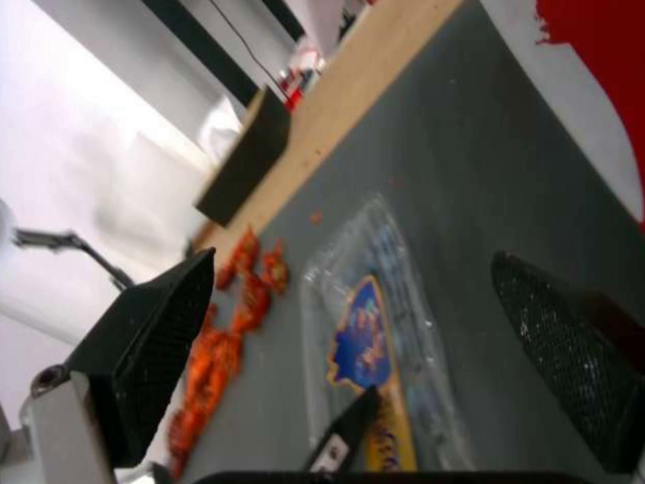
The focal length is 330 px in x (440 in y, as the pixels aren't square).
**Question:** What's the depth to the spot at pixel <548, 310>?
**Answer:** That's 9.0 cm.

**Question:** If I'm looking through this camera, how far away is the spot at pixel <63, 116>?
**Answer:** It's 71.7 cm away.

**Question:** Estimate how far the spot at pixel <548, 310> lies from the spot at pixel <83, 380> in the physical scene.
**Answer:** approx 11.4 cm

**Question:** I'm checking: the spot at pixel <229, 236> further than 100 cm from the camera?
**Answer:** no

**Question:** Let me check the distance from the spot at pixel <153, 219> to the spot at pixel <229, 236>.
**Answer:** Approximately 32.1 cm.

**Question:** Which is further into the scene, the spot at pixel <153, 219> or the spot at pixel <552, 227>?
**Answer:** I think the spot at pixel <153, 219>.

